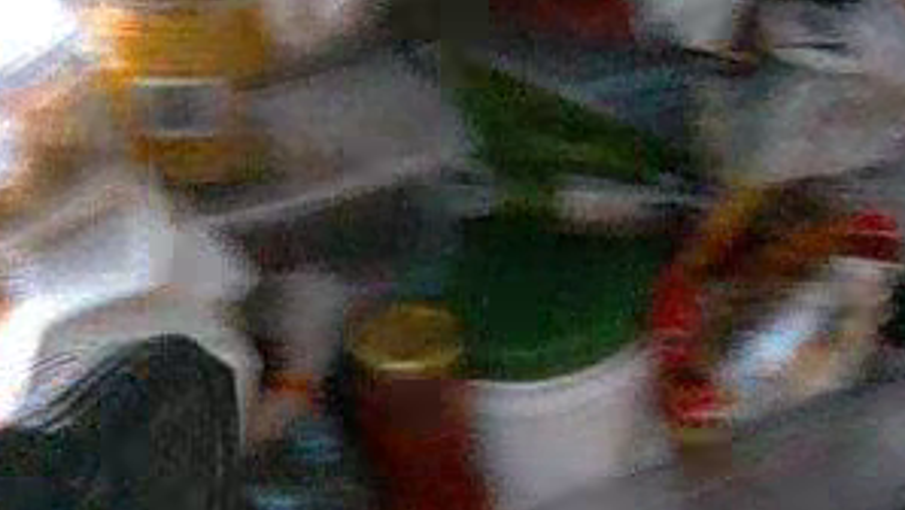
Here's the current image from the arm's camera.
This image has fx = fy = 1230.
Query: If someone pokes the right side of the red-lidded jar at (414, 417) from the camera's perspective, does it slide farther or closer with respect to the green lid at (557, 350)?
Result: farther
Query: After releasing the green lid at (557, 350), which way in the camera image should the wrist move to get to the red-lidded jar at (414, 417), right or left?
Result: left
